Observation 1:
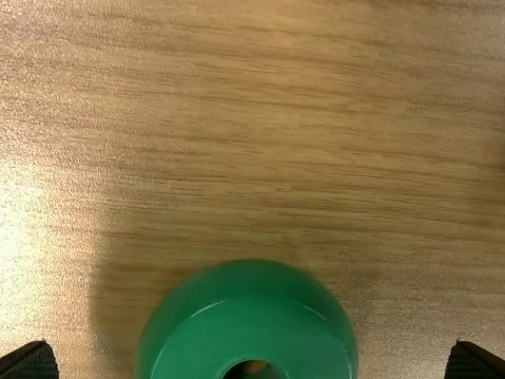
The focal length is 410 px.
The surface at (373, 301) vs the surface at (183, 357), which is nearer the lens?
the surface at (183, 357)
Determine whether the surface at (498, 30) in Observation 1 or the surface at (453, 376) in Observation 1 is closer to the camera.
the surface at (453, 376) in Observation 1
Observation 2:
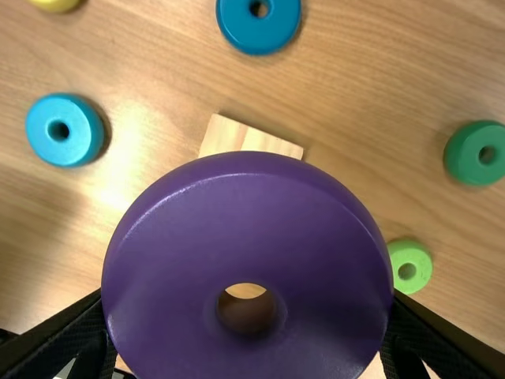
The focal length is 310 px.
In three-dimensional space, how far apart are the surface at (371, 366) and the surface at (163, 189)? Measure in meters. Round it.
0.36 m
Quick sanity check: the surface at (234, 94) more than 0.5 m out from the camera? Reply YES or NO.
NO
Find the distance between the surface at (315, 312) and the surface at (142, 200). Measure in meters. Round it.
0.05 m
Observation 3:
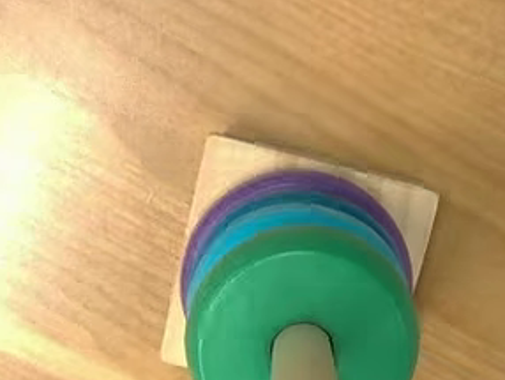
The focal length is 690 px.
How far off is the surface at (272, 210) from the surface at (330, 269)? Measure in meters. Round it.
0.04 m
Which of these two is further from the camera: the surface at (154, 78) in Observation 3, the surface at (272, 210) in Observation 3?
the surface at (154, 78) in Observation 3
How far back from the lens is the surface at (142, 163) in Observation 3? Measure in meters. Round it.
0.26 m
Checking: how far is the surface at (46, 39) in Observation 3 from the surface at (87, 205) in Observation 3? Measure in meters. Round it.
0.06 m
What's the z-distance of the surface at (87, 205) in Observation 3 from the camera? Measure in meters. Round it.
0.26 m
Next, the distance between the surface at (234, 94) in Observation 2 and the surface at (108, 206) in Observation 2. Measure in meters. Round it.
0.16 m
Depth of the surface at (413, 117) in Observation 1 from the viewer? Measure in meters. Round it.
0.11 m
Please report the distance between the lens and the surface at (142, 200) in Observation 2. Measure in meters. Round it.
0.07 m
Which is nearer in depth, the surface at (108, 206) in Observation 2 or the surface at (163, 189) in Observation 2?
the surface at (163, 189) in Observation 2
